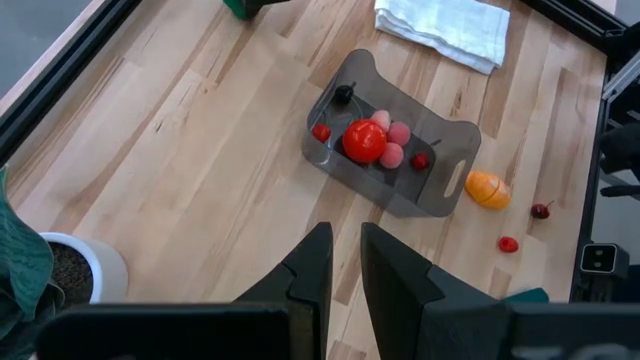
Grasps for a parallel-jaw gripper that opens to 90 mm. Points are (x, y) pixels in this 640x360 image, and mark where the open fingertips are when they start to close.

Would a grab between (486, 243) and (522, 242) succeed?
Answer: Yes

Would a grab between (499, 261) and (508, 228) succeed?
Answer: Yes

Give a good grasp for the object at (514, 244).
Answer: [[502, 230], [507, 259]]

